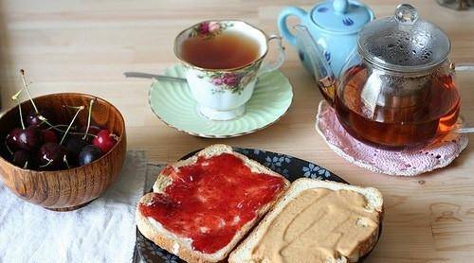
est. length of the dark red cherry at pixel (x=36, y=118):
0.025 m
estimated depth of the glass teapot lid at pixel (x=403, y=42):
0.915 m
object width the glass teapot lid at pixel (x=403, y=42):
0.080 m
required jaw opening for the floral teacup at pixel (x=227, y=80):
0.095 m
